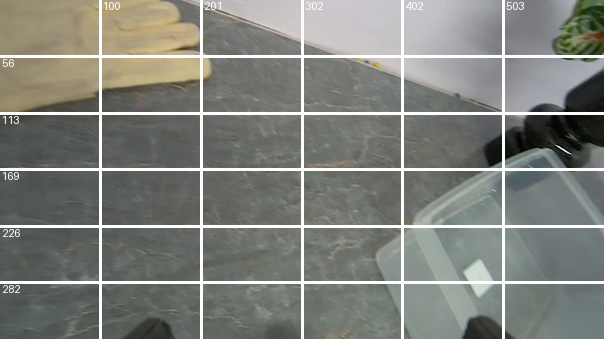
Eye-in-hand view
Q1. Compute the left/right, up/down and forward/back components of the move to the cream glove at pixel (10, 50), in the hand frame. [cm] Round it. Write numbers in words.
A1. Twenty-six centimetres to the left, five centimetres up and twenty-two centimetres forward

